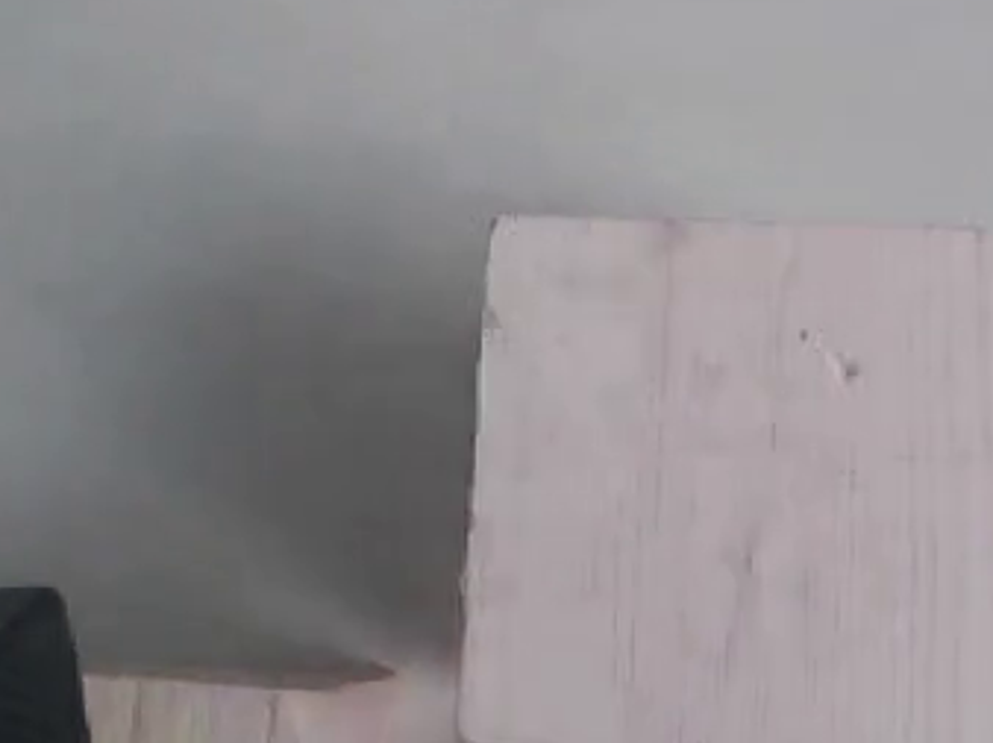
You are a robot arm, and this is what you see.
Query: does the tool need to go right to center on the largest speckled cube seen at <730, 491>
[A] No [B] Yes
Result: [B] Yes
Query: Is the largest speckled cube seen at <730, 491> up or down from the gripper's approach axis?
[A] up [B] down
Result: [B] down
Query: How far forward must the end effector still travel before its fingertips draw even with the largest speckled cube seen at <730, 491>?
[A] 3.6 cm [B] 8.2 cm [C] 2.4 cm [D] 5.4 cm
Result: [B] 8.2 cm
